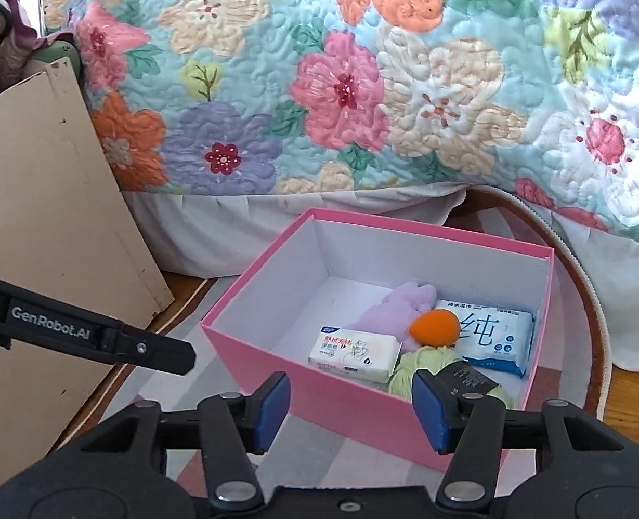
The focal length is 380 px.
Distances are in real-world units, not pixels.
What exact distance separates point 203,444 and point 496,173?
1.210 ft

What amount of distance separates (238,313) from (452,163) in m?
0.268

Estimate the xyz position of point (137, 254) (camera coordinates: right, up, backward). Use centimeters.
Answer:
(-25.4, 1.0, -49.8)

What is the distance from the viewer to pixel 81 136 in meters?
0.390

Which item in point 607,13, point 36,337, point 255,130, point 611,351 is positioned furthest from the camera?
point 255,130

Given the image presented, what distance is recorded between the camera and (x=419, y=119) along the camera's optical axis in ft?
1.160

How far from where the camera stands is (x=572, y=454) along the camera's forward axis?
0.055 m

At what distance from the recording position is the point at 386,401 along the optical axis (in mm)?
247

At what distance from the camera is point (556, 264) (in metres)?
0.338

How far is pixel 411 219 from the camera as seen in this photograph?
0.490 metres

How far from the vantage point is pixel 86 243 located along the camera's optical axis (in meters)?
0.422

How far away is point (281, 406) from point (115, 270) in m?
0.443

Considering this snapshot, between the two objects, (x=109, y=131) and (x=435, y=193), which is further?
(x=109, y=131)

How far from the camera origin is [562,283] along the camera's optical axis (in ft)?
1.114

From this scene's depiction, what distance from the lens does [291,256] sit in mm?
448

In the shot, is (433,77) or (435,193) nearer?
(433,77)

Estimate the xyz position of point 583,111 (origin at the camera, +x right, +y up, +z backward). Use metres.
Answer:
(0.223, 0.134, -0.258)

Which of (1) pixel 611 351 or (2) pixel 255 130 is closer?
(1) pixel 611 351

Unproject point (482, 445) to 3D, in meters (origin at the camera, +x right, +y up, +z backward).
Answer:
(0.032, -0.037, -0.065)

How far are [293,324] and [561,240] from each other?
1.046 ft

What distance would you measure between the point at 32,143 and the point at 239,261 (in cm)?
33.3

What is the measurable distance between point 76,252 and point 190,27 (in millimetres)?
322

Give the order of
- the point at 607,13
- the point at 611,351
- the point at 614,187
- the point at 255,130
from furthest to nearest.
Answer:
the point at 255,130, the point at 611,351, the point at 614,187, the point at 607,13
